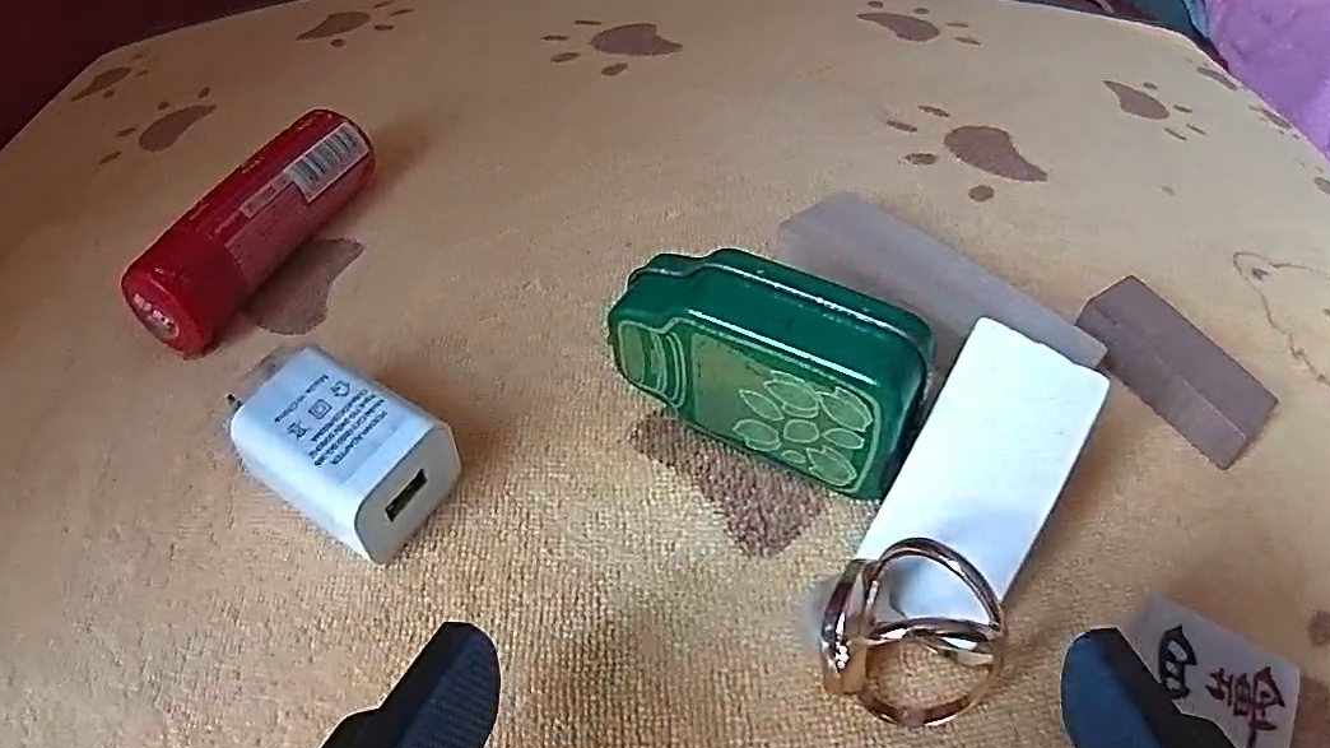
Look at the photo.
Rotate the picture 90 degrees clockwise: which edge, bottom or top, is the white block at 989,451 now closer to? Answer in JSON. Answer: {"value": "bottom"}
Pushing it away from the image centre, which direction does the red tube go: right or left? Answer in JSON. Answer: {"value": "left"}
Would the white block at 989,451 survive a crop that discards the left half of the image? Answer in JSON. Answer: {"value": "yes"}
Suppose this photo were printed on window glass so it reads correctly from indoors. Seen from indoors, is the white charger to the left or right of the pale wooden block at 935,273? Answer in JSON. Answer: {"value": "left"}
With 12 o'clock as straight ahead, which is closer to the direction of the mahjong tile at 1235,687 for a viewer at the camera looking where it looks: 3 o'clock or 9 o'clock? Answer in JSON. Answer: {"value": "3 o'clock"}
A curtain drawn sideways across the camera's view hides the white charger sooner than the pale wooden block at 935,273. Was it drawn from the left or right? Answer in JSON. Answer: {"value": "left"}
